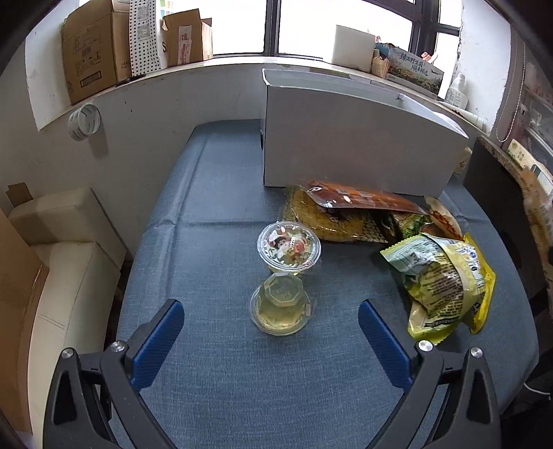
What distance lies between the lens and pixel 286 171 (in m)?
0.23

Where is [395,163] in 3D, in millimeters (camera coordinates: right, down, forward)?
(153, -94, 220)

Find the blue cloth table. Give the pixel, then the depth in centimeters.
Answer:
(214, 380), 11.8 centimeters

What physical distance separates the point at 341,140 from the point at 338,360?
20.4 centimetres

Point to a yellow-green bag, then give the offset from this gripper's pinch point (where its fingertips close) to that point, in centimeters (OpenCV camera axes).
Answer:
[439, 280], offset (12.5, -0.4, -1.0)

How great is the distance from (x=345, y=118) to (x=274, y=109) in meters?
0.07

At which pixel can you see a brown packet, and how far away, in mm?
(359, 199), 157 mm

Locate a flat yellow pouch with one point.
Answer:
[482,276]

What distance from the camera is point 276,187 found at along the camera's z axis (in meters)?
0.25

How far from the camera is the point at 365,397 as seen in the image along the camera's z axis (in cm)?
11.1

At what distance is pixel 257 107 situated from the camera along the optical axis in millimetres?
378

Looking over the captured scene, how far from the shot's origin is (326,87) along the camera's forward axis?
307mm

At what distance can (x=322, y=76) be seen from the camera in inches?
11.47

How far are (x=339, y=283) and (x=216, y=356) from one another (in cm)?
11.4

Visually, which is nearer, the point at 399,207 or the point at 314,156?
the point at 399,207

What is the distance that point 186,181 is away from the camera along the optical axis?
0.816 feet

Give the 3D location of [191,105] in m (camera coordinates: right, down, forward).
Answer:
(-0.169, -0.279, 0.354)

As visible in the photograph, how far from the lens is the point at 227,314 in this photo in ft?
0.49

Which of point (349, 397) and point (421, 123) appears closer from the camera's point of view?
point (349, 397)

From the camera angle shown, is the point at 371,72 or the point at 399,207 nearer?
the point at 399,207
